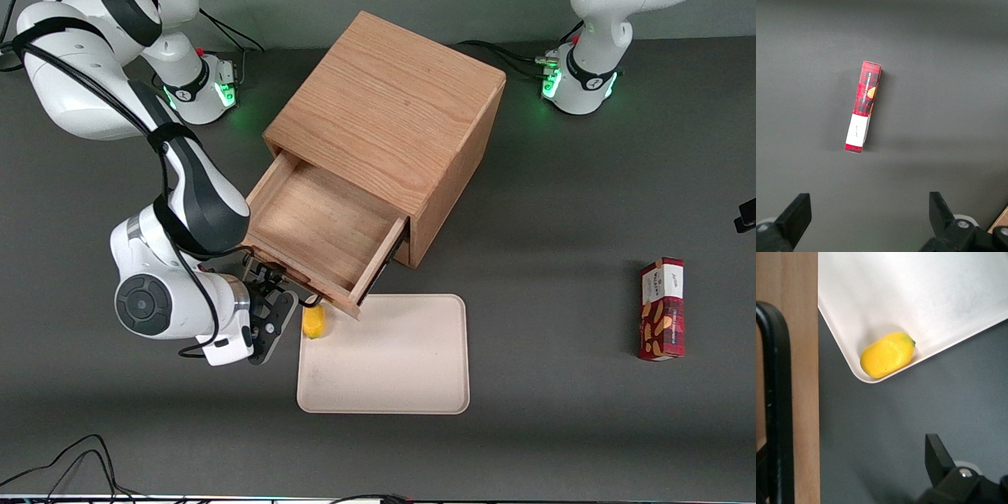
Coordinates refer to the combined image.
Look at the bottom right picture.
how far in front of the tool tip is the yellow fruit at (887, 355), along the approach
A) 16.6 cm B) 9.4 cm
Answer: A)
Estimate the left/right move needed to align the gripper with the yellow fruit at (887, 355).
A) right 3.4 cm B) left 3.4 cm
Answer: A)
